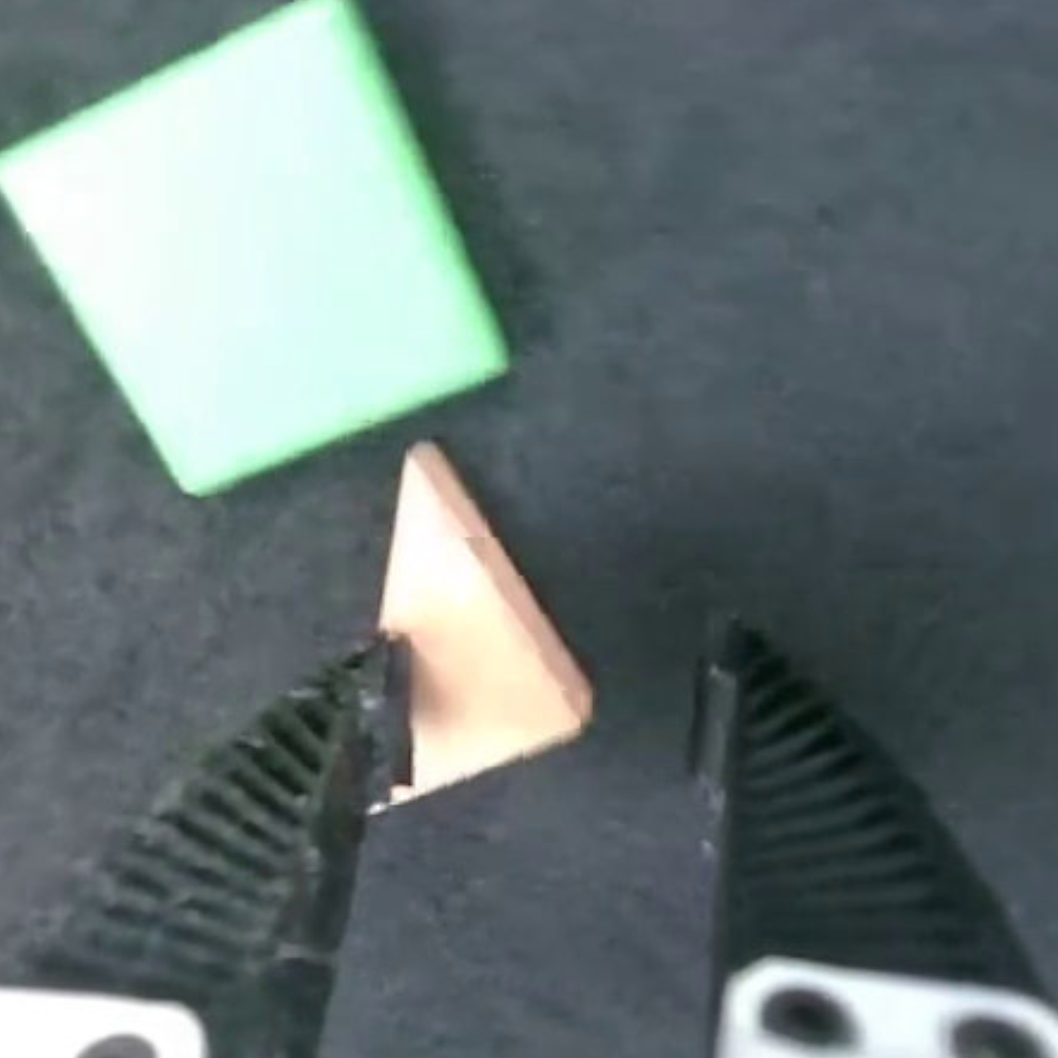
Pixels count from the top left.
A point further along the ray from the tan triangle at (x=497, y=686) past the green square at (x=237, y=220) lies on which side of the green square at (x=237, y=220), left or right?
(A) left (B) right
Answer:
(A) left
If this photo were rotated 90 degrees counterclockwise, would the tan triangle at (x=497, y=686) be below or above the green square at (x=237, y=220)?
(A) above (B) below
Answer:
(A) above
